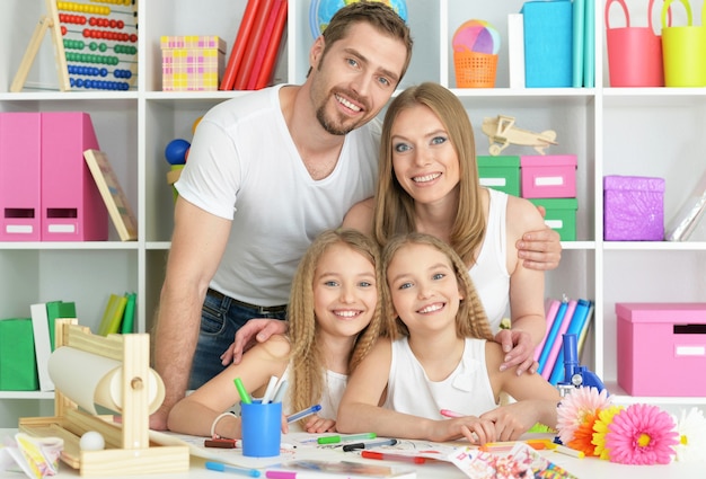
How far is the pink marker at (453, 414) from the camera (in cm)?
160.4
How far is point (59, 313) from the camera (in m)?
2.916
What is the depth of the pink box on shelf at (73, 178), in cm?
289.1
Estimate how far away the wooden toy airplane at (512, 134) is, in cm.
284.4
